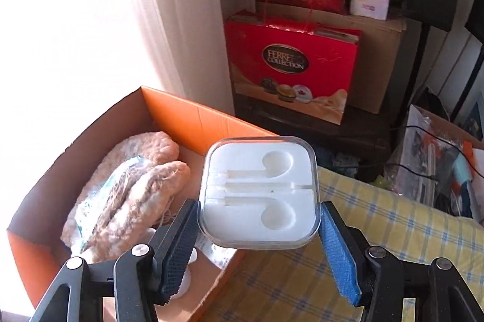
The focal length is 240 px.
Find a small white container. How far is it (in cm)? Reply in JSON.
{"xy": [259, 193], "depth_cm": 11.7}
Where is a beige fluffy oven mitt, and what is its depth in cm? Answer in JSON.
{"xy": [139, 174], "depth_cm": 21.2}
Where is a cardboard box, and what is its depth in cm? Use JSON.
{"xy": [378, 50], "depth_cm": 48.6}
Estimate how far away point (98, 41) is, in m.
0.303
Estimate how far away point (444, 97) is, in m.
0.714
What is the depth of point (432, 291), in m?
0.052
